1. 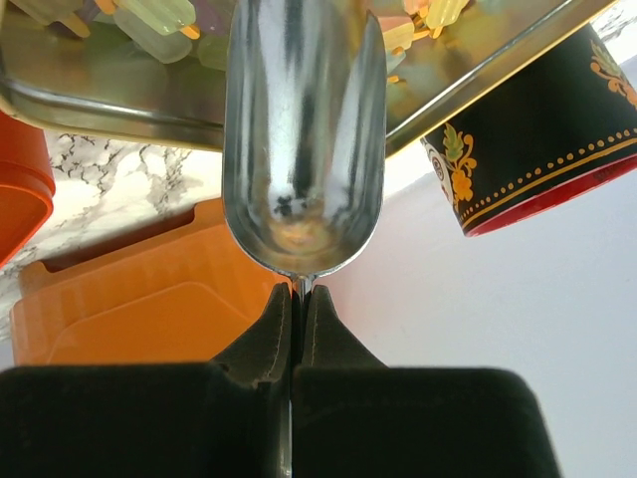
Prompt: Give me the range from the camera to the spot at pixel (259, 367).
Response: 0.073 m

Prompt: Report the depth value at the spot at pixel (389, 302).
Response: 0.537 m

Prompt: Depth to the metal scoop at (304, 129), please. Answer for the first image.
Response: 0.110 m

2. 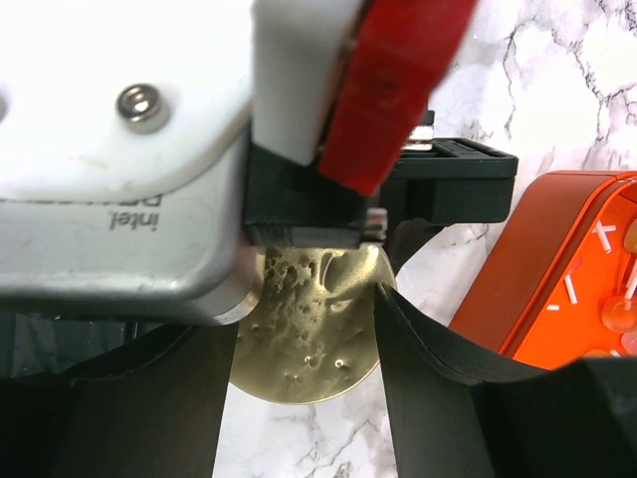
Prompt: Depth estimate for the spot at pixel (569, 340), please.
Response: 0.217 m

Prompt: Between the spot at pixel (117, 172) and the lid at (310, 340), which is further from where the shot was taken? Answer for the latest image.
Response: the lid at (310, 340)

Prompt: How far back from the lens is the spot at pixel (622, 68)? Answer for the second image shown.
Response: 0.192 m

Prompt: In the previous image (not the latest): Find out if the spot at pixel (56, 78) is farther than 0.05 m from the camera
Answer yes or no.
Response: yes

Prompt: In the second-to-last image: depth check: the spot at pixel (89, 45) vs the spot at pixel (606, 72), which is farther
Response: the spot at pixel (606, 72)

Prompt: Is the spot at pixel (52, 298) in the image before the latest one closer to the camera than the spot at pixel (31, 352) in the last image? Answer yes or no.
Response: no

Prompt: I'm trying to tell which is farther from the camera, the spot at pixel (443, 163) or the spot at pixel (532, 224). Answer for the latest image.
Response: the spot at pixel (532, 224)

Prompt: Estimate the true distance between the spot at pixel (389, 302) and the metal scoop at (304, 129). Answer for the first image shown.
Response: 0.453 m

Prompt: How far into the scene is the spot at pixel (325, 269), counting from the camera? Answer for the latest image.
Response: 0.147 m

